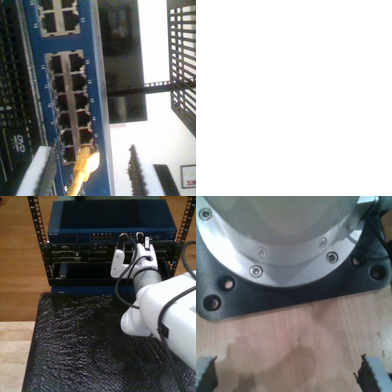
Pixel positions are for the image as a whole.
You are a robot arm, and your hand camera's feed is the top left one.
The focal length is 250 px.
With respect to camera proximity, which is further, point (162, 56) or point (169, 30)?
point (162, 56)

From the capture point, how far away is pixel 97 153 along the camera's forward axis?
194 mm

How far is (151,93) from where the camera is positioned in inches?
36.03

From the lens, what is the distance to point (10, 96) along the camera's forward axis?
0.171 metres

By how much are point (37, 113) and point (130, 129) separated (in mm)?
2818

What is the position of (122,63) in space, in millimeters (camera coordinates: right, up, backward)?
(134, 193, -1375)

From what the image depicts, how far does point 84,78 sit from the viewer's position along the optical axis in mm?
179

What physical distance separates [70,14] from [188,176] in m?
3.141

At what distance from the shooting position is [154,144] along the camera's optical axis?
294.6 cm

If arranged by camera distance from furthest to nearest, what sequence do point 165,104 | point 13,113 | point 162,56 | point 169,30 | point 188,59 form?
point 165,104, point 162,56, point 169,30, point 188,59, point 13,113

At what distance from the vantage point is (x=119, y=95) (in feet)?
3.074

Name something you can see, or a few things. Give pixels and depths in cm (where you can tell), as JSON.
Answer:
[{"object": "switch", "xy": [98, 73], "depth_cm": 17.9}, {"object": "cable", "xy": [84, 165]}]

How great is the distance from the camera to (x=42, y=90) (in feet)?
0.592

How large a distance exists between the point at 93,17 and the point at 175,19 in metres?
0.385

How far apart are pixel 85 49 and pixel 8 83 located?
0.189 feet

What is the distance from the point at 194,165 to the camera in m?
2.923

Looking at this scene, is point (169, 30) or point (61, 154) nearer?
point (61, 154)

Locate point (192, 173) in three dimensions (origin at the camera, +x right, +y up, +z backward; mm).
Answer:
(1098, -885, -2942)
